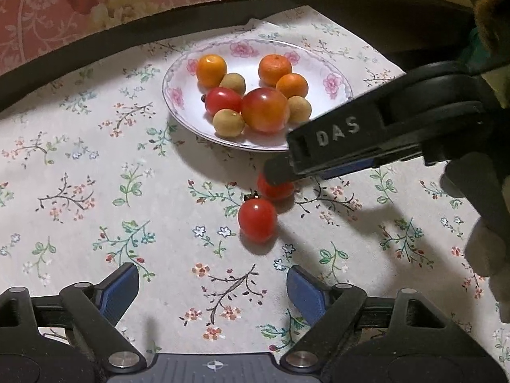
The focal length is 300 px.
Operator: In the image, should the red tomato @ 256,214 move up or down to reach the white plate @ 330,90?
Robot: up
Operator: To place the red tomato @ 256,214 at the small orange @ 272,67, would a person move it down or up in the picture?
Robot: up
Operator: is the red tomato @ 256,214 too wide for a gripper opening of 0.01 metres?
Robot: Yes.
